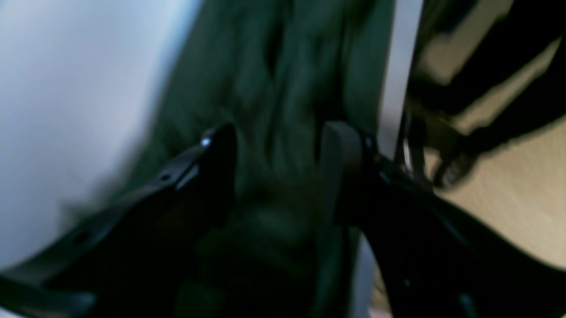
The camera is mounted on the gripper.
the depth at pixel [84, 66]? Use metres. 0.244m
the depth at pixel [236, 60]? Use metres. 0.238m
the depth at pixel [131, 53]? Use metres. 0.248m
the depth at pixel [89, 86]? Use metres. 0.238m
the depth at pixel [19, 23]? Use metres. 0.258m
